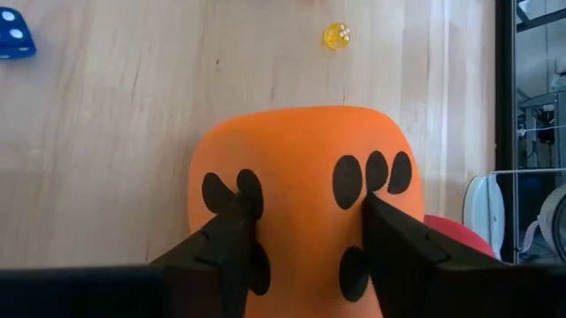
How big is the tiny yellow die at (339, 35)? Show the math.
Actual span ≈ 1.9 cm
Edges: (324, 35), (349, 35)
Span in pixels = 349 - 324 = 25 px
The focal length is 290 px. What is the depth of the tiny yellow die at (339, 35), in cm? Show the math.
Depth = focal length * actual span / span in pixels = 290 * 1.9 / 25 = 22.0 cm
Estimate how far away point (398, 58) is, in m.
0.264
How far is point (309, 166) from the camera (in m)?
0.087
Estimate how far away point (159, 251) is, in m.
0.135
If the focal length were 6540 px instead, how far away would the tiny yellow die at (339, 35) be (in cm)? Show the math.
Depth = focal length * actual span / span in pixels = 6540 * 1.9 / 25 = 497.0 cm
